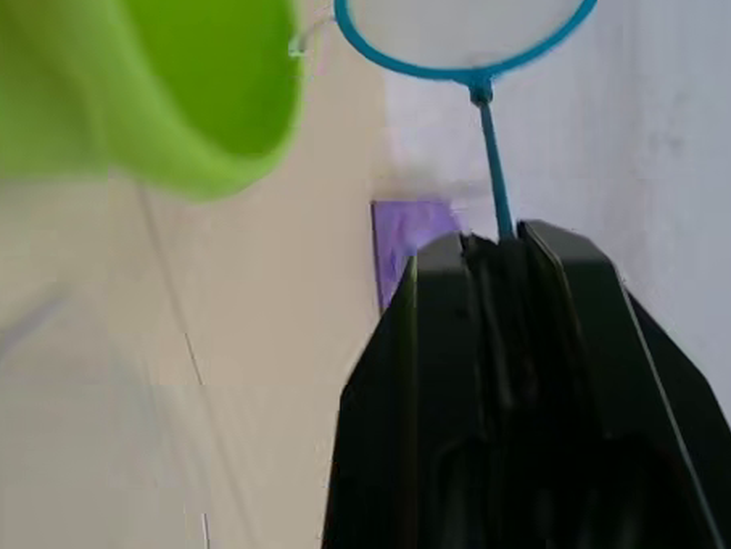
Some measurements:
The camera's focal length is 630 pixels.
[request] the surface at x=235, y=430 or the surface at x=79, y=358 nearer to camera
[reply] The surface at x=79, y=358
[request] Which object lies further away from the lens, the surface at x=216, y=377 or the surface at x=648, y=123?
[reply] The surface at x=648, y=123
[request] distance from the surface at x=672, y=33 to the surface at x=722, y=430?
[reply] 64.0 cm
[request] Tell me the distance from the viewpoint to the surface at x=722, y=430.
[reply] 5.9 cm
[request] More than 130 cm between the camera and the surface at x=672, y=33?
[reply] No
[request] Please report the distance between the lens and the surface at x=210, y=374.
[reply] 33.5 cm
